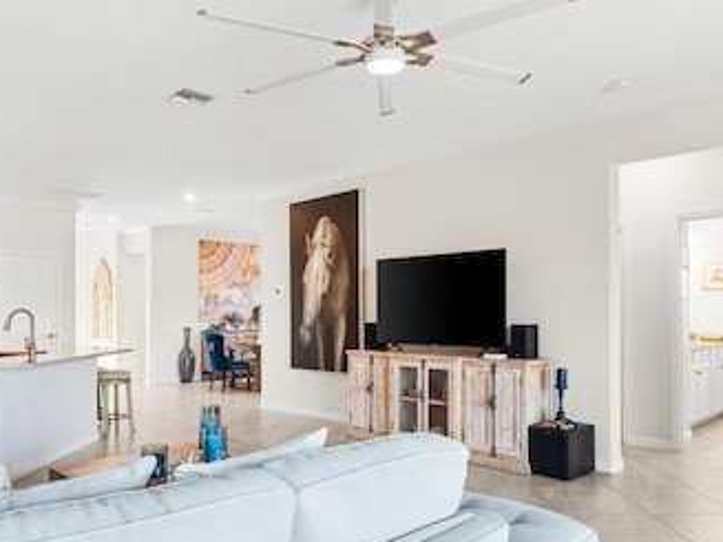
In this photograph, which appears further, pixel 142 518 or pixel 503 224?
pixel 503 224

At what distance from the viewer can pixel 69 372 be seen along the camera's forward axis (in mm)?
5535

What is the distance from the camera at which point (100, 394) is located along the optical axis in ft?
22.1

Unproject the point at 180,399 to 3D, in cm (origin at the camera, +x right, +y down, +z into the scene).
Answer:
(-253, 182, 870)

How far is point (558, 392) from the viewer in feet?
15.6

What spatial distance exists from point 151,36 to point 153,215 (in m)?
6.28

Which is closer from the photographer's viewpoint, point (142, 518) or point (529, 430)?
point (142, 518)

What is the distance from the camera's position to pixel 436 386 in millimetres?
5286

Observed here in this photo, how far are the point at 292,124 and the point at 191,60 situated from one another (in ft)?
4.39

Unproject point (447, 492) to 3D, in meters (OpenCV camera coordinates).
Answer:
(0.23, 0.58, 1.58)

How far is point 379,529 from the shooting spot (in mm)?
1371

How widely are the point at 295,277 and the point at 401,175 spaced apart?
191 centimetres

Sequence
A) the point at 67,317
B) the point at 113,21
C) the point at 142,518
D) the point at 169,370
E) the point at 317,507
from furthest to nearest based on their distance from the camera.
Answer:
the point at 169,370, the point at 67,317, the point at 113,21, the point at 317,507, the point at 142,518

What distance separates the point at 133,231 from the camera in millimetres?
11057

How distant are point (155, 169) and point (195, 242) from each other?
14.8 ft

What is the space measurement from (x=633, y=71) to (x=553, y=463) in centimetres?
266

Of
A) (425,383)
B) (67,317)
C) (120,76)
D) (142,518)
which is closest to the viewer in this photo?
(142,518)

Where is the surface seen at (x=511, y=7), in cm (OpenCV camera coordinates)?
(59, -101, 248)

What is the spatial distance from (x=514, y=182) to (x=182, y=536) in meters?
4.68

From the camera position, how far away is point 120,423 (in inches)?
267

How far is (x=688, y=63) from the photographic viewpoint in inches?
150

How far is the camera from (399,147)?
18.9ft

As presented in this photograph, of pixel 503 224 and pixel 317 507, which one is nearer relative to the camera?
pixel 317 507
